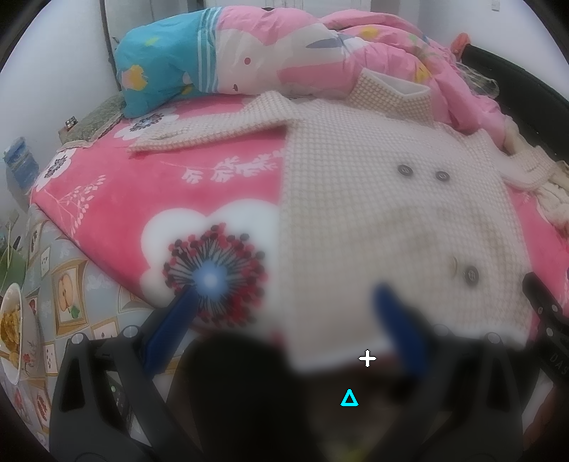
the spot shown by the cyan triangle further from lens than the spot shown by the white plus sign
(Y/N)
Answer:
Y
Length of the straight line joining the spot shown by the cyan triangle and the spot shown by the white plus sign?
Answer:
about 50.6 cm
